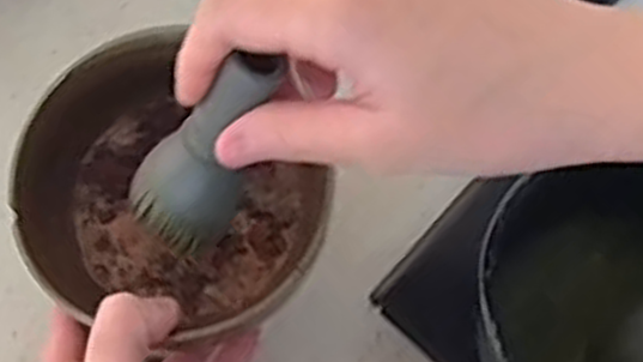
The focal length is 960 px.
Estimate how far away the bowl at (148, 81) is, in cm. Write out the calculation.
Opposite edges: (45, 93), (271, 315)
Physical size ≈ 12.8 cm
Size in pixels = √((271 − 45)² + (315 − 93)²) = 317 px
Distance from the camera = focal length × physical size ÷ size in pixels = 960 × 12.8 ÷ 317 = 38.8 cm
